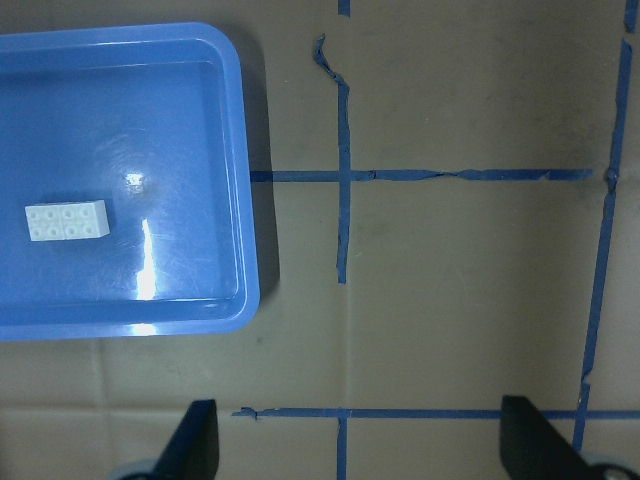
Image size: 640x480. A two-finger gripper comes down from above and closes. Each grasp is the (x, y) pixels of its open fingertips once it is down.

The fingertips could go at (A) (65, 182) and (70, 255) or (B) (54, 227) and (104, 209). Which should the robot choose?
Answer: A

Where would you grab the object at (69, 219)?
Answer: [[67, 190], [77, 247]]

